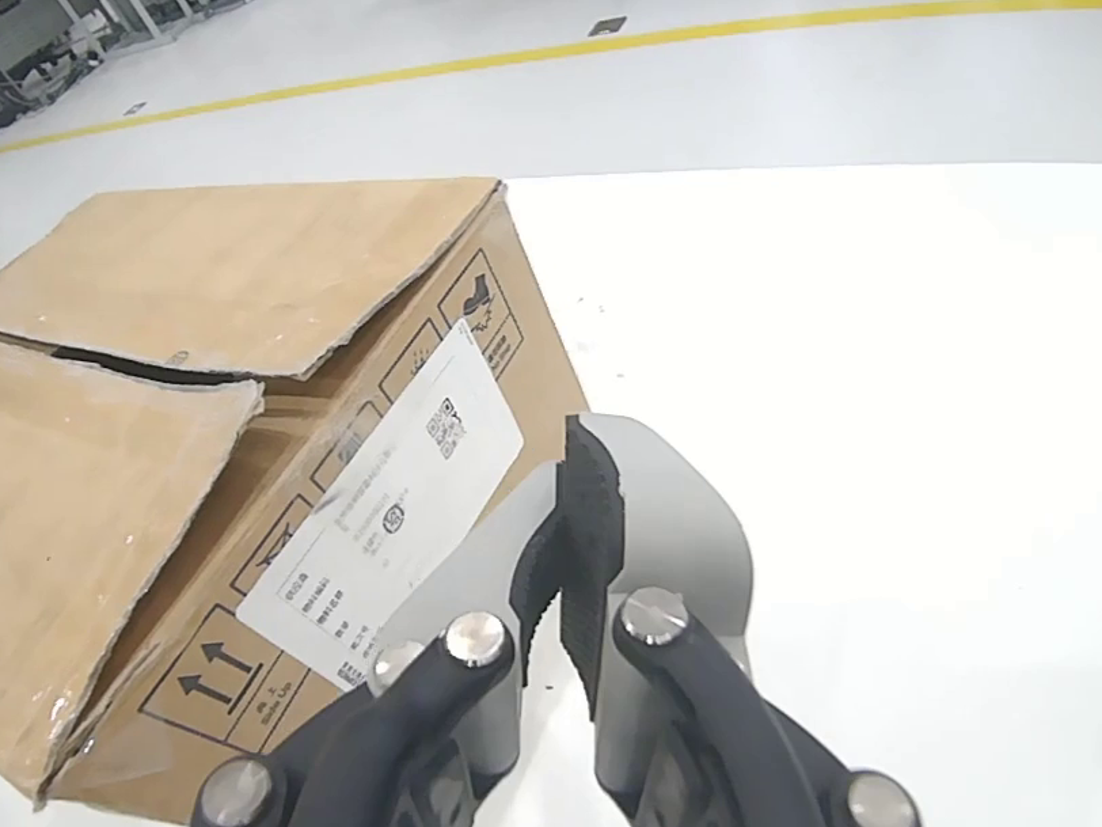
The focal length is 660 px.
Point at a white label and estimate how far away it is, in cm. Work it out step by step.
Pixel: (425, 474)
Edges: (292, 654), (496, 382)
Span in pixels = √((496 − 292)² + (654 − 382)²) = 340 px
Physical span ≈ 12.5 cm
Distance from the camera = focal length × physical span ÷ span in pixels = 660 × 12.5 ÷ 340 = 24.3 cm
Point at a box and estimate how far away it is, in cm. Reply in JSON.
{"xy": [57, 493], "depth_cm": 21.4}
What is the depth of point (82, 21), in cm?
401.1
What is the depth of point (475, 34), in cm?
239.8
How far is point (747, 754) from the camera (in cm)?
7.0
